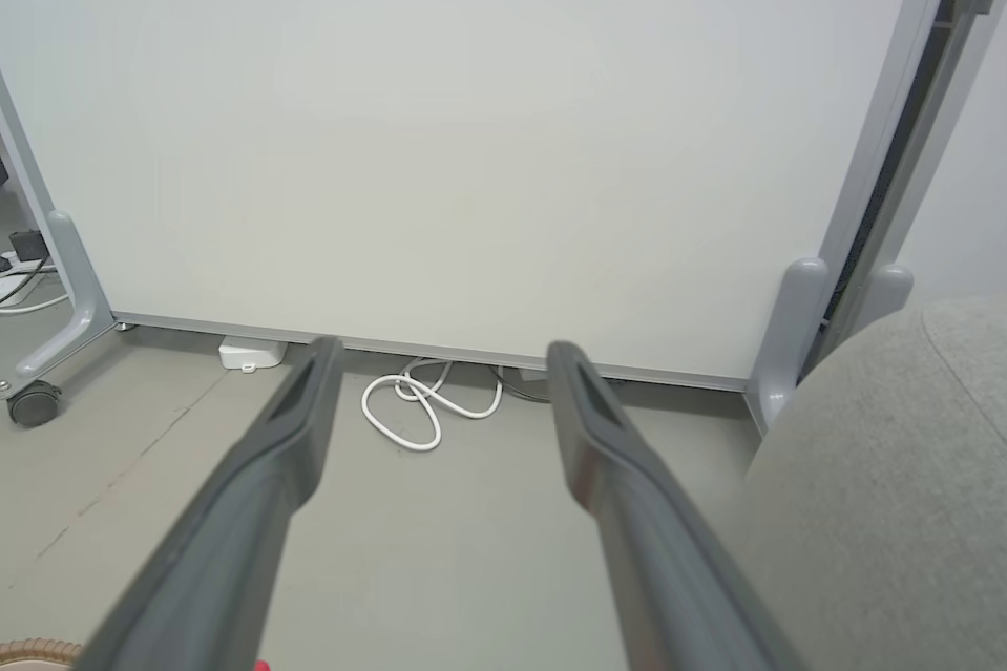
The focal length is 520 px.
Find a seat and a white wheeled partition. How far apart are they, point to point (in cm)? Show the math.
Seat: at (937, 479), depth ≈ 19.7 cm
White wheeled partition: at (433, 143), depth ≈ 54.3 cm
Offset in the image plane ≈ 33.4 cm
Depth offset = 54.3 - 19.7 = 34.6 cm
Distance = sqrt(offset in the image plane^2 + depth offset^2) = sqrt(33.4^2 + 34.6^2) = 48.1 cm
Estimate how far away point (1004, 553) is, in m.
0.161
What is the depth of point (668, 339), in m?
0.607
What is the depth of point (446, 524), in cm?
55.5
